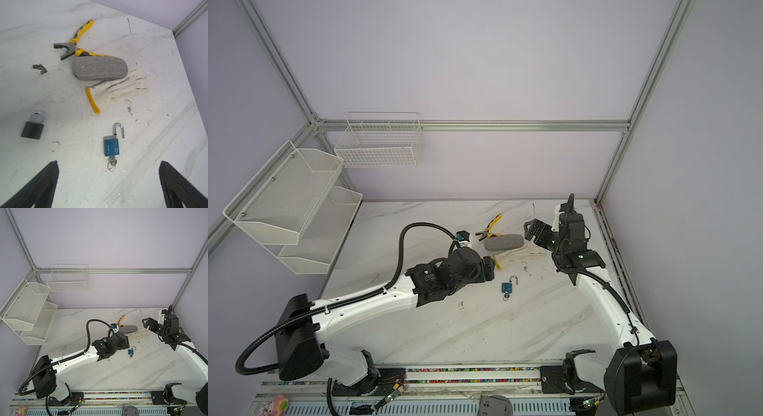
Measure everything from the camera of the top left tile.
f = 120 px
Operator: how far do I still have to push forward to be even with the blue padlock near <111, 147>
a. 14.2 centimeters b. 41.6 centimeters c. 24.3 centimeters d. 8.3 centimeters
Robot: a.
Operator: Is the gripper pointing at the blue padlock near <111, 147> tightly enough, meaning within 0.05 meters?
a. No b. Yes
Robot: a.
